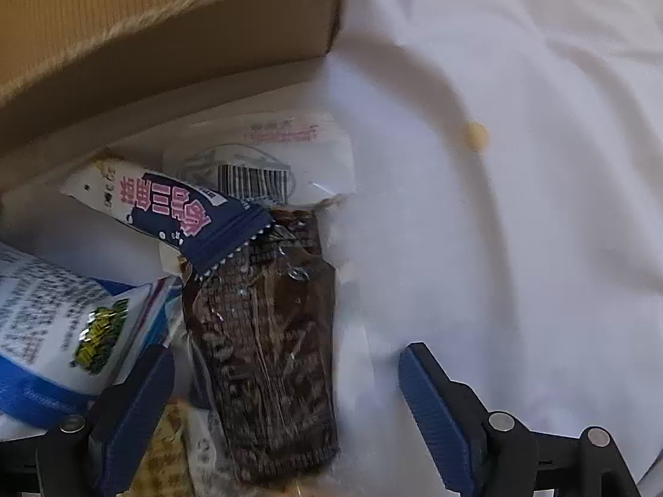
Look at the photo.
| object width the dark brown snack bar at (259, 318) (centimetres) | 4 |
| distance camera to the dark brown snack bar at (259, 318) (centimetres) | 11 |
